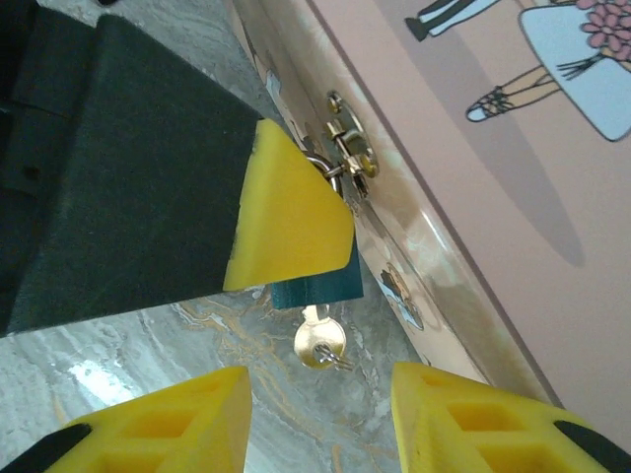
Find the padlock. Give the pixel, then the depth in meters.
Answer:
(317,288), 0.099 meters

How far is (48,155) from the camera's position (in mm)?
70

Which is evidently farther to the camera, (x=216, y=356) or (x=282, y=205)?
(x=216, y=356)

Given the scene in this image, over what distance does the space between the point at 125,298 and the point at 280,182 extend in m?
0.036

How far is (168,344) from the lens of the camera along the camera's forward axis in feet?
0.594

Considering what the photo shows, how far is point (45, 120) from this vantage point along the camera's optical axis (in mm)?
70

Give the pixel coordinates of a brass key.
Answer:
(319, 342)

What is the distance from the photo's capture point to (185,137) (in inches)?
2.83

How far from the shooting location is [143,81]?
0.231 feet

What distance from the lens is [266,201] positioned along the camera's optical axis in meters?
0.076

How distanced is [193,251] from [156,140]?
2.2cm

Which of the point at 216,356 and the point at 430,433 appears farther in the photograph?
the point at 216,356

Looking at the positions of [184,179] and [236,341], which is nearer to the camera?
[184,179]

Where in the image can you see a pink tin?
(513, 128)

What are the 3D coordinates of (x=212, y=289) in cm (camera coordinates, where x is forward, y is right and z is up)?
(7.1, -1.9, -1.0)

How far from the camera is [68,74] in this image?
72 mm

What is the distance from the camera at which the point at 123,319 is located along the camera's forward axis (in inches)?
7.25

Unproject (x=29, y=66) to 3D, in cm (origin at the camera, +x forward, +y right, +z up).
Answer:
(6.9, -5.2, 3.1)

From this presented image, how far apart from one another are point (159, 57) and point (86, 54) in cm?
1.5
